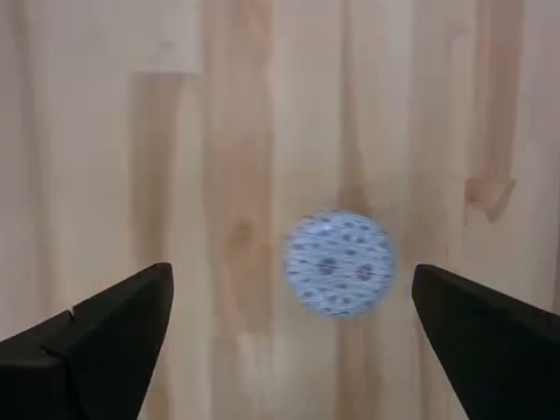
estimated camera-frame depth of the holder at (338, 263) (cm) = 22.1
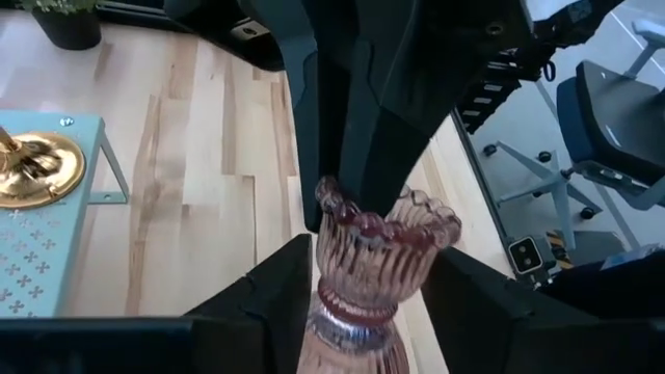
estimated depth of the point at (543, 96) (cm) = 249.1
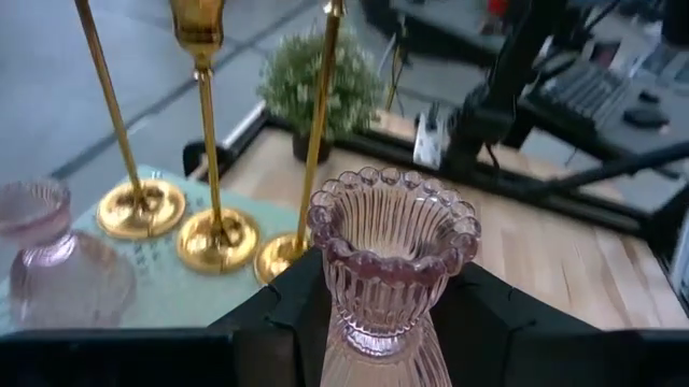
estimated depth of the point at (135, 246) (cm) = 27.5
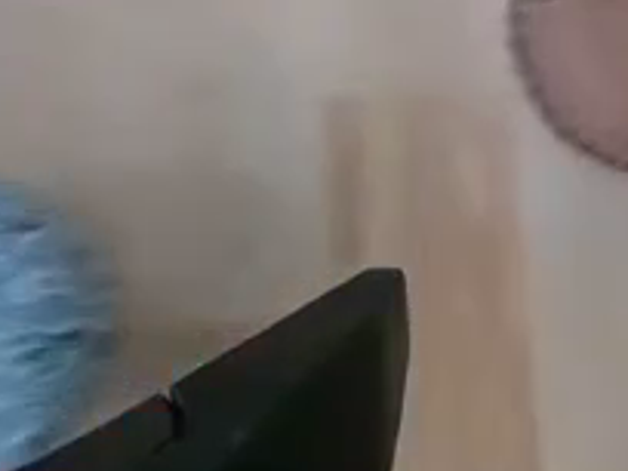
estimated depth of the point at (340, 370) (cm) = 8.7
